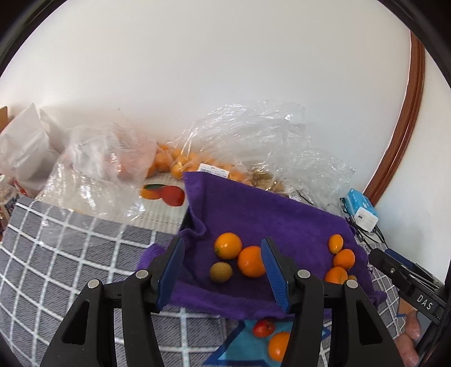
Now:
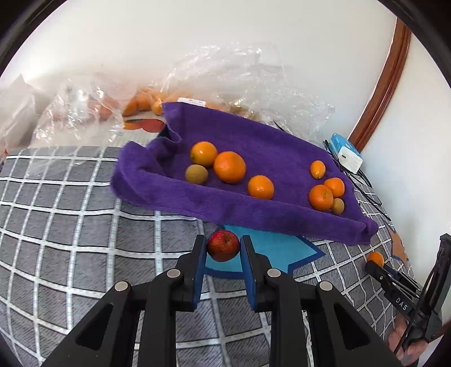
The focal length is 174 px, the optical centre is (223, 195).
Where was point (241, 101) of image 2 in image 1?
[264, 167]
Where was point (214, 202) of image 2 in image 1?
[238, 309]
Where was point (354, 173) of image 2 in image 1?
[369, 231]
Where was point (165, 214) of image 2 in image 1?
[190, 311]
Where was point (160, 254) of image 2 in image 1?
[187, 348]
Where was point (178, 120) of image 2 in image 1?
[201, 200]
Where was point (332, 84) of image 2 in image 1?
[353, 139]
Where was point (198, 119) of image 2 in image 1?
[220, 194]
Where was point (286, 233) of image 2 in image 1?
hidden
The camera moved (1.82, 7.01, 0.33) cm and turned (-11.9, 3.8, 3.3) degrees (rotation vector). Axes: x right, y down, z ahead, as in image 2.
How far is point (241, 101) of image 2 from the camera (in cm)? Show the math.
In image 1: (264, 167)
Lens distortion: too large to triangulate
Estimated depth ~ 34.8 cm
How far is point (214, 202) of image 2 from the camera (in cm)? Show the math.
In image 1: (238, 309)
Lens distortion: too large to triangulate
Estimated depth ~ 15.7 cm
